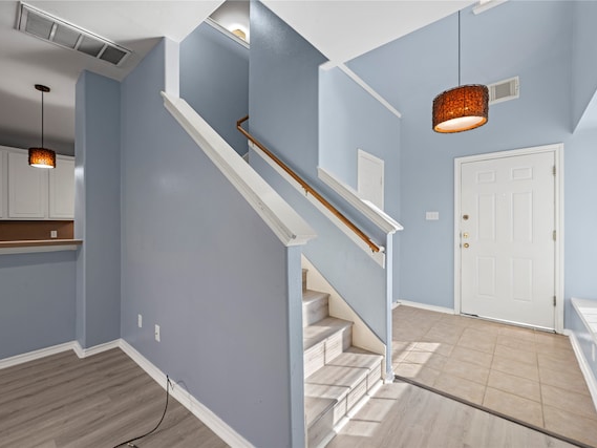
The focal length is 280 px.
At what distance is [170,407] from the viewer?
6.20ft

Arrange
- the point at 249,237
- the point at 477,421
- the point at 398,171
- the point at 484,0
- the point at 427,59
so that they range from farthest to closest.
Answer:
the point at 398,171 > the point at 427,59 > the point at 484,0 > the point at 477,421 > the point at 249,237

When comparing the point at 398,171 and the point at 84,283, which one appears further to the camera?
the point at 398,171

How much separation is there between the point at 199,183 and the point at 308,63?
1708 millimetres

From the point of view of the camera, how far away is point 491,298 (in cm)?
364

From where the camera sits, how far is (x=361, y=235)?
229cm

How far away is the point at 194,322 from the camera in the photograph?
1.82 m

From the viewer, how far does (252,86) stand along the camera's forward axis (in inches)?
129

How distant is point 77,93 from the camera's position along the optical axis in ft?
8.95

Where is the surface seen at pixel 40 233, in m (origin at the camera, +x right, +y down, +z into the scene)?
(-4.43, 0.16, 4.84)

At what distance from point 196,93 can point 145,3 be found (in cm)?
194

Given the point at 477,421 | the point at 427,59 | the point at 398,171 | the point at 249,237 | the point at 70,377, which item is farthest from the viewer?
the point at 398,171

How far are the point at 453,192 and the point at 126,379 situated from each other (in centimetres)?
421

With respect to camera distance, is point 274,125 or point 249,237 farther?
point 274,125

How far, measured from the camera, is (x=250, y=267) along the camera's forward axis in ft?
4.72

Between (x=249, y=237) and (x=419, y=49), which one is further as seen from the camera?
(x=419, y=49)

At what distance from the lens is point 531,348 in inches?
112

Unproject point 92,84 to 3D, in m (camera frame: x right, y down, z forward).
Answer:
(-1.89, -1.28, 2.59)

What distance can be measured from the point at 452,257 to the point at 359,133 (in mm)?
2170

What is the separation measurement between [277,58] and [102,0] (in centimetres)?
163

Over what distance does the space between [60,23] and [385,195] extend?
3581 mm

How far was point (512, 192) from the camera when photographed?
3.51 meters

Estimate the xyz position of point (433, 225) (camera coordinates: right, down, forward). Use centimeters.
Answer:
(194, 1, 410)
